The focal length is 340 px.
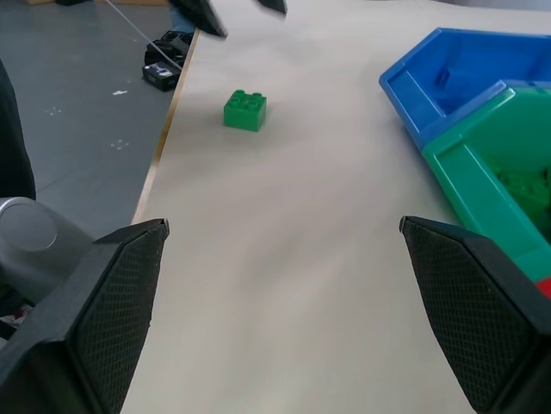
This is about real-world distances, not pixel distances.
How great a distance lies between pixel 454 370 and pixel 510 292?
2.6 centimetres

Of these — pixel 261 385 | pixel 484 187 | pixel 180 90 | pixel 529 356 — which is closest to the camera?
pixel 529 356

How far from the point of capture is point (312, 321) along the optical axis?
0.173 meters

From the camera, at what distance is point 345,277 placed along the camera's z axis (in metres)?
0.194

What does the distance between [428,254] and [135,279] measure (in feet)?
0.236

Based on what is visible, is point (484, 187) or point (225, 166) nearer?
point (484, 187)

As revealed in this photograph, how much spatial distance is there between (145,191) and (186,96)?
140 millimetres

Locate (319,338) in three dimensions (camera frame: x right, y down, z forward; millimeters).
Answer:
(24, 65, 167)

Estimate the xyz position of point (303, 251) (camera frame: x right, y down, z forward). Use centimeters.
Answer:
(1.9, 2.7, 20.6)

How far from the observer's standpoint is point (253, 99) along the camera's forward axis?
0.974 feet

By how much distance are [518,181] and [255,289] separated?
0.633 ft

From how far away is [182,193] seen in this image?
23.7 cm

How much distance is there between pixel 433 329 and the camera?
0.085 m

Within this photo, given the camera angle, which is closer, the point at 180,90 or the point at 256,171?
the point at 256,171

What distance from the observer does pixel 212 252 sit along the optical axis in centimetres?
20.2

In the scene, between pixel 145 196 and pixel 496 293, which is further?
pixel 145 196

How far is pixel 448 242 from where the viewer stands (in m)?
0.078

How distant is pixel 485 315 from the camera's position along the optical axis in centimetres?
6.5

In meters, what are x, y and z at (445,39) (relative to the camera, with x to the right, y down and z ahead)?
(0.151, -0.145, 0.294)

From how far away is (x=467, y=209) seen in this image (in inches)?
7.73

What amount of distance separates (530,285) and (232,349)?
130 mm

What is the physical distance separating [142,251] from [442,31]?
1.046ft

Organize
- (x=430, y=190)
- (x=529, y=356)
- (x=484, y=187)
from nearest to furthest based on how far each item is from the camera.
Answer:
(x=529, y=356)
(x=484, y=187)
(x=430, y=190)
